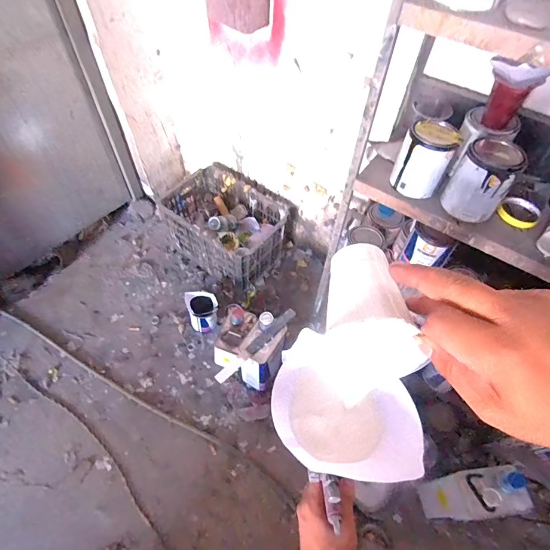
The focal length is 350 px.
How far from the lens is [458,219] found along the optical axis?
758mm

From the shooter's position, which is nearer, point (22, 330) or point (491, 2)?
point (491, 2)

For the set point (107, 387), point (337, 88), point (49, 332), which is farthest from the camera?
point (49, 332)

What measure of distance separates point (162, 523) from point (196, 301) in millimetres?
747

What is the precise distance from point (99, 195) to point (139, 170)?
9.13 inches

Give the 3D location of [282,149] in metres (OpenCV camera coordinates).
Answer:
(0.030, -0.505, 1.419)

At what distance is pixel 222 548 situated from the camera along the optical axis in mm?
1101

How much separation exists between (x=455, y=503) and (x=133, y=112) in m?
1.828

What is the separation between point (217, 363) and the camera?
1.383m

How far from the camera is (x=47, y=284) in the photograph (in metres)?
1.671

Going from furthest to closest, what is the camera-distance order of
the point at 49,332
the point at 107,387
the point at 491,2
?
the point at 49,332
the point at 107,387
the point at 491,2

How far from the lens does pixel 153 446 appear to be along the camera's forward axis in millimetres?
1234

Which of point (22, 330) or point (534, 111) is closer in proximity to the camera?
point (534, 111)

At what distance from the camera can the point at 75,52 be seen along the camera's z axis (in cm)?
127.0

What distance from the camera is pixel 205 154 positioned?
1.751 meters

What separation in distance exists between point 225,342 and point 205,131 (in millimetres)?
1004

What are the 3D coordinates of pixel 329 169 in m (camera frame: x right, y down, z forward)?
(0.204, -0.394, 1.315)

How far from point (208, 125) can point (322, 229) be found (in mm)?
712

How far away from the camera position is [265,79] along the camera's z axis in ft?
4.107

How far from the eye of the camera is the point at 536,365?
17.5 cm

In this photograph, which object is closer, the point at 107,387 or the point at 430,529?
the point at 430,529

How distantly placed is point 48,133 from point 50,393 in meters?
1.002

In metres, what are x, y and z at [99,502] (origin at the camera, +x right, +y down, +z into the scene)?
(-0.566, 0.733, 1.130)
